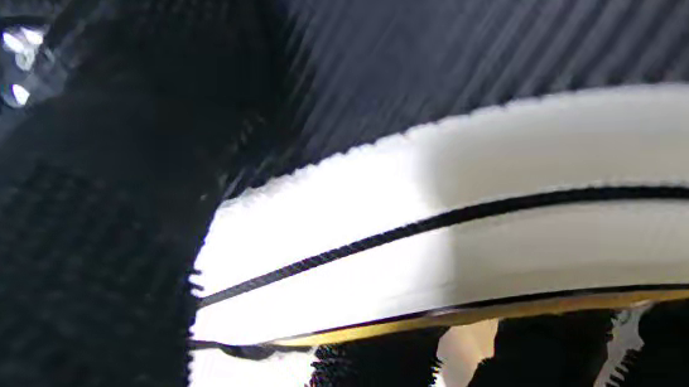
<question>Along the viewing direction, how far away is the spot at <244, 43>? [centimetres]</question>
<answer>8.1</answer>
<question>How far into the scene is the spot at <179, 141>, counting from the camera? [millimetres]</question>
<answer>72</answer>
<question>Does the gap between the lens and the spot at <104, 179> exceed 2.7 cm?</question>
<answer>Yes</answer>
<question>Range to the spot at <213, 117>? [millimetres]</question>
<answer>76</answer>
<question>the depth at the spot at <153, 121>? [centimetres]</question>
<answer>7.1</answer>
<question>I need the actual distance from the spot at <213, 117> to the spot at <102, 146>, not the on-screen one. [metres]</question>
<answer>0.013</answer>
